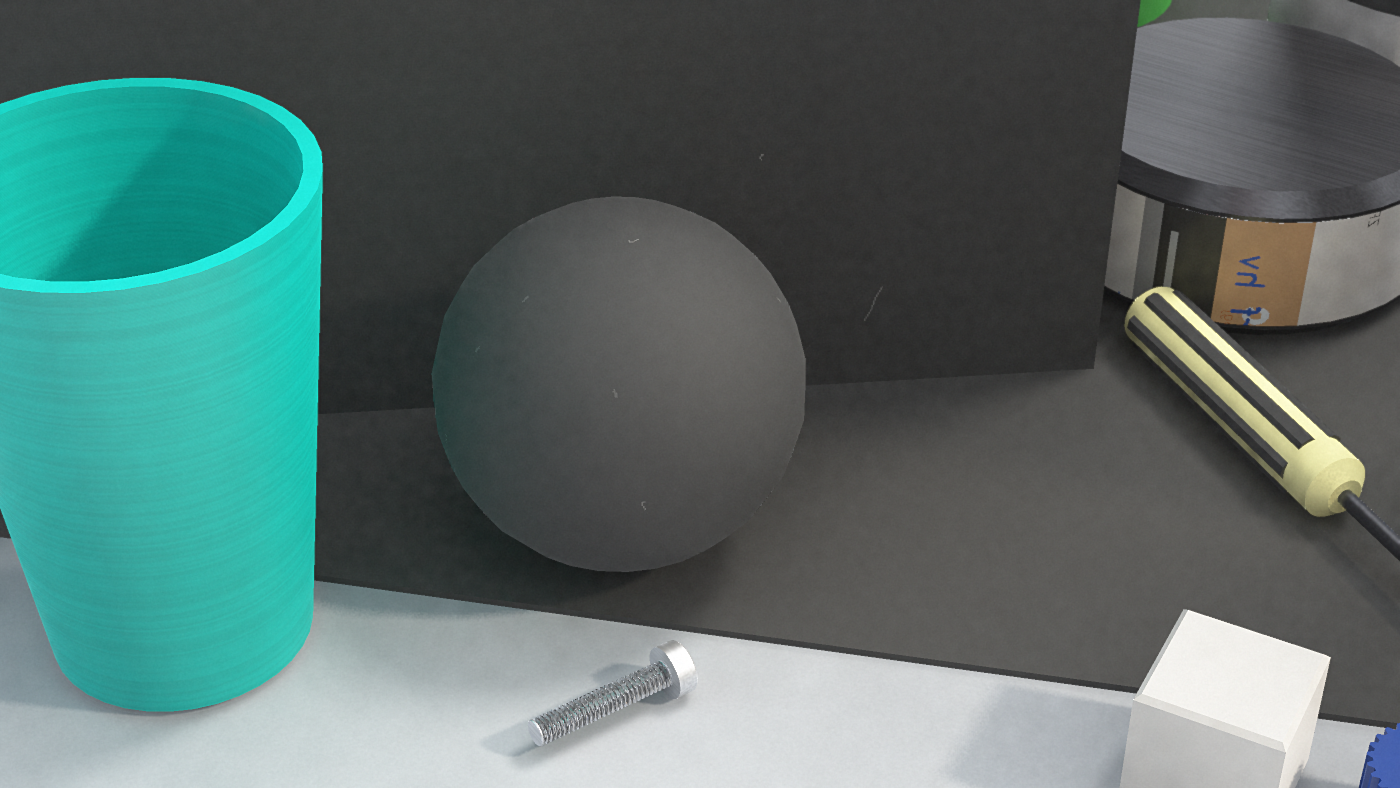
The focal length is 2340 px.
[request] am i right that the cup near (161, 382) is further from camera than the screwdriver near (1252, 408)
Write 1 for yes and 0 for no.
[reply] 0
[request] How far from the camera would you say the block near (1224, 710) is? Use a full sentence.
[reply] Measured from the camera, the block near (1224, 710) is 14.4 in away.
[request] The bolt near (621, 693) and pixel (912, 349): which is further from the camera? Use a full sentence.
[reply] Between the bolt near (621, 693) and pixel (912, 349), the one lying at greater depth is pixel (912, 349).
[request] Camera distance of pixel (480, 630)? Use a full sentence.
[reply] Pixel (480, 630) appears at a camera distance of 16.4 in.
